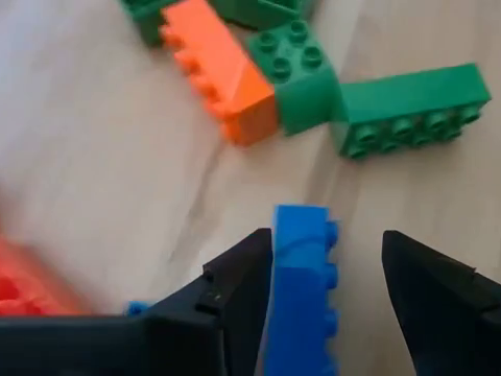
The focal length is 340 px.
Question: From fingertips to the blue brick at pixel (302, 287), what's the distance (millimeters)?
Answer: 17mm

